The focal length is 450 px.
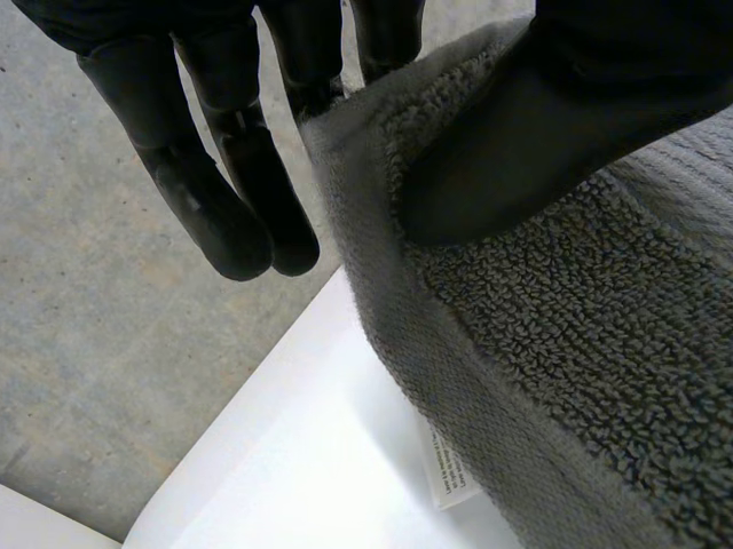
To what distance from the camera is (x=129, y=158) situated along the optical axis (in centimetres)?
46.1

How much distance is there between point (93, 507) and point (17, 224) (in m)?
0.310

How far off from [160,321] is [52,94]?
0.247 metres

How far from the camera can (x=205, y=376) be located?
0.508 meters

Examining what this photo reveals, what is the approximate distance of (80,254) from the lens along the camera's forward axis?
17.96 inches

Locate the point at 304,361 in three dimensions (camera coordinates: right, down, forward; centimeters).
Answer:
(-5.6, 7.4, 39.9)

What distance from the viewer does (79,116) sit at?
1.452ft

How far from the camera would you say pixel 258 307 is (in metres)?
0.518

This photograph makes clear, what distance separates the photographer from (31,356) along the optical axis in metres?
0.453

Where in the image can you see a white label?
[452,474]

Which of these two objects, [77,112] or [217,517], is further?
[77,112]

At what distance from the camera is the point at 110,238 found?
1.519ft

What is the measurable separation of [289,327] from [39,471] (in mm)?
297

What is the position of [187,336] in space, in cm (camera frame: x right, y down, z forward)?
(-20.0, 6.5, 49.7)

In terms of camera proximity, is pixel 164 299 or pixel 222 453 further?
pixel 164 299

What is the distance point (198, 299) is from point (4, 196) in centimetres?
20.5

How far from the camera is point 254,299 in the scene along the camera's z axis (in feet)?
1.691

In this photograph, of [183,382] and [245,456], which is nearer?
[245,456]
